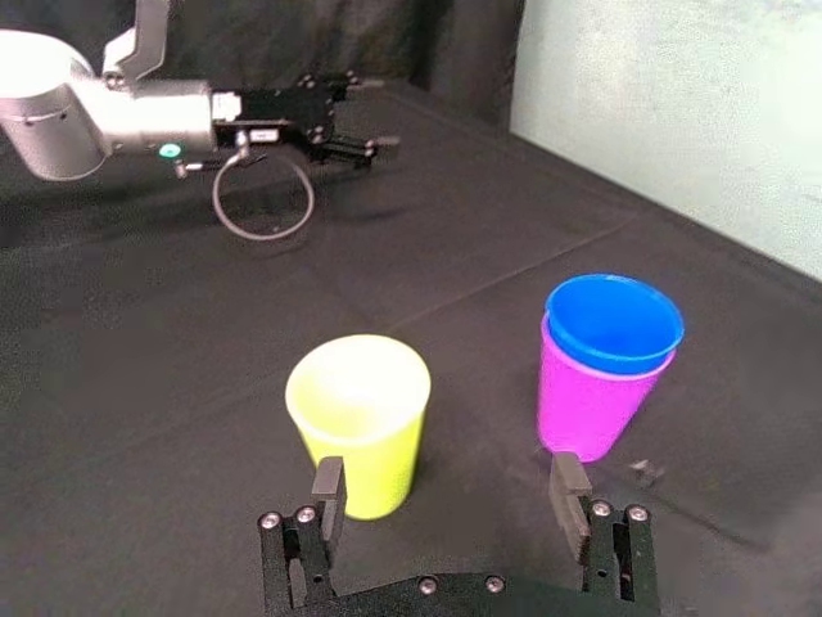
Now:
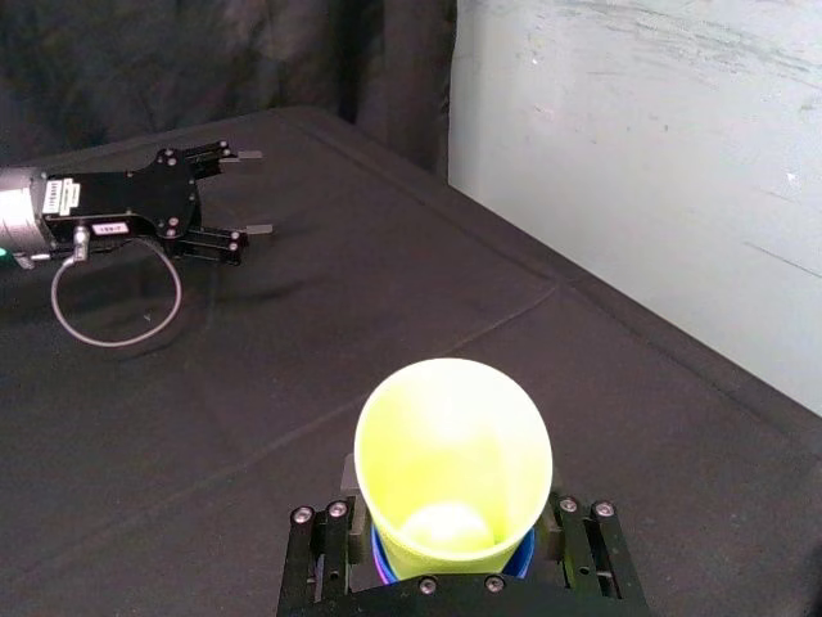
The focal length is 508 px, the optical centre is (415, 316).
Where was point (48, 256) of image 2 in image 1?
[200, 166]
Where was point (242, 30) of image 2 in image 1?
[328, 3]
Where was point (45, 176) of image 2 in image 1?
[211, 90]
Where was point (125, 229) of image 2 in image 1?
[275, 137]
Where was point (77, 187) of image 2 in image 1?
[238, 99]
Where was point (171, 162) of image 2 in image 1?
[310, 85]
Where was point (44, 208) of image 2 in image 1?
[213, 115]
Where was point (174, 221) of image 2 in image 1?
[319, 129]
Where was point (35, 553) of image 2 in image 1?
[223, 385]
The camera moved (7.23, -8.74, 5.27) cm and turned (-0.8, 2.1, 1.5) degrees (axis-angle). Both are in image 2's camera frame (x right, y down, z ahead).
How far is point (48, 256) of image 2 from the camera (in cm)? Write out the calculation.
Match in image 1: (200, 166)
Lens distortion: small
Without the rotation = (200, 166) rotated by (0.8, -2.1, -1.5) degrees = (173, 162)
Disparity in x = 173 − 48 = 125 px
Pixels from centre = 173 − 415 = -242 px
Depth = (focal length × move right − pixels from centre × move ahead) / disparity = (508 × 7.23 − (-242) × 5.27) / 125 = (3672.84 − (-1275.34)) / 125 = 4948.18 / 125 = 39.6 cm
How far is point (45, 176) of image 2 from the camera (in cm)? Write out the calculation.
Match in image 1: (211, 90)
Lens distortion: small
Without the rotation = (211, 90) rotated by (0.8, -2.1, -1.5) degrees = (182, 84)
Disparity in x = 182 − 45 = 137 px
Pixels from centre = 182 − 415 = -233 px
Depth = (focal length × move right − pixels from centre × move ahead) / disparity = (508 × 7.23 − (-233) × 5.27) / 137 = (3672.84 − (-1227.91)) / 137 = 4900.75 / 137 = 35.8 cm
